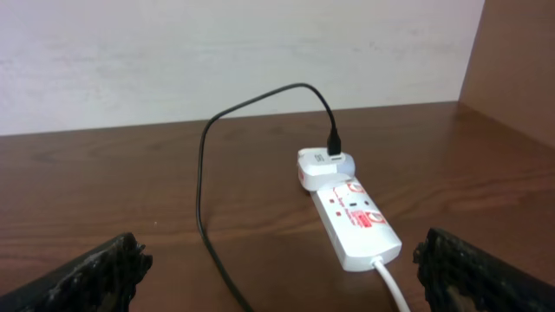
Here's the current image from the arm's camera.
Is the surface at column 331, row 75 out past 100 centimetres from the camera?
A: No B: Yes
A
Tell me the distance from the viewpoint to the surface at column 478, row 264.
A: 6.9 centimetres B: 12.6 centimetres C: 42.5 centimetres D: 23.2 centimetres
A
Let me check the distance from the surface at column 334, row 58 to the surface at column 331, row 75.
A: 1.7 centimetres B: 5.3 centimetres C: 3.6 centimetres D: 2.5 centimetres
C
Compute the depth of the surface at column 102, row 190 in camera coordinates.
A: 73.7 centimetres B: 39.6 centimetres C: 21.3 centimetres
B
